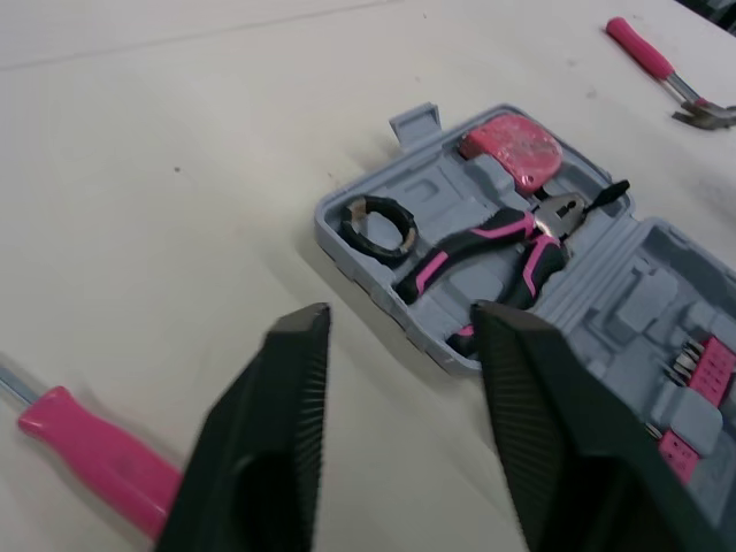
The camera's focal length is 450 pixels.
Q1. Depth order question: does the point at 385,263 come after the point at 490,370 going away from the camera?
A1. yes

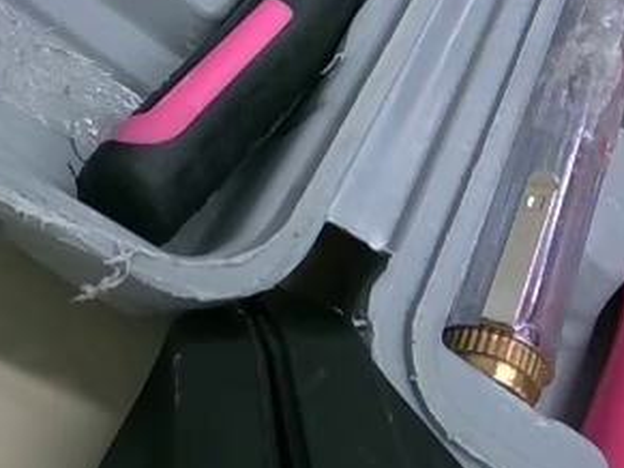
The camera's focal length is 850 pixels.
Q2. Depth order question: does the point at 554,114 come after the point at 532,451 going away from the camera?
A2. yes

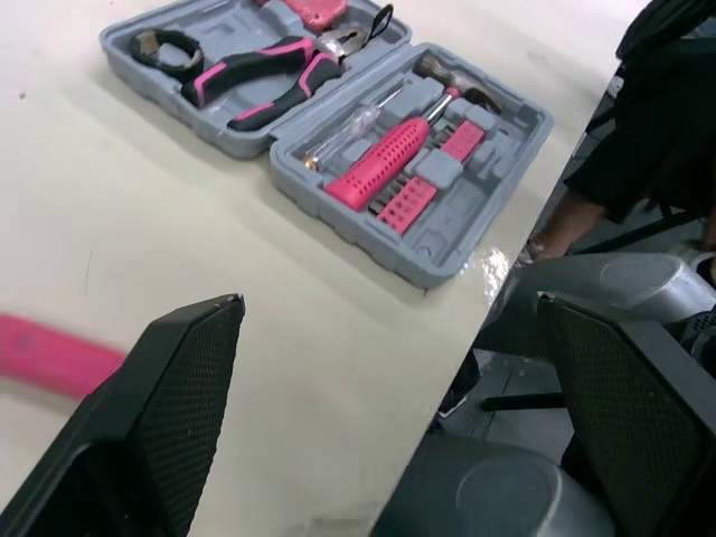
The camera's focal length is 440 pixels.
Q3. Depth order question: does the point at 171,20 come after the point at 696,283 going away from the camera?
A3. no

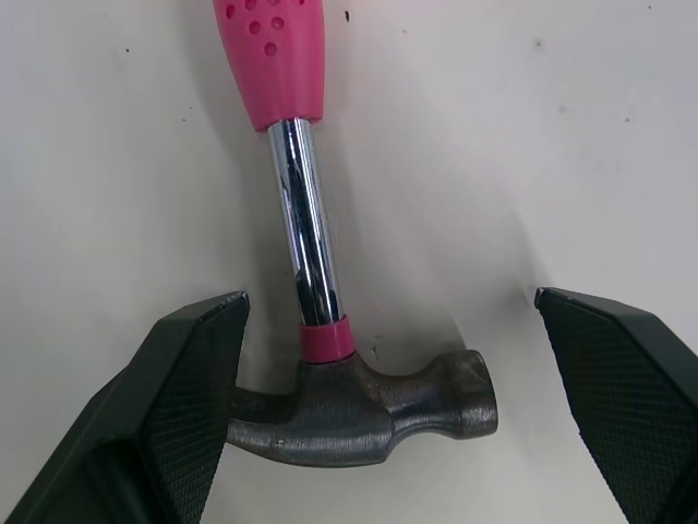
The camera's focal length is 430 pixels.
Q4. Depth order question: does the point at 170,484 come after the point at 319,179 going away from the camera?
A4. no

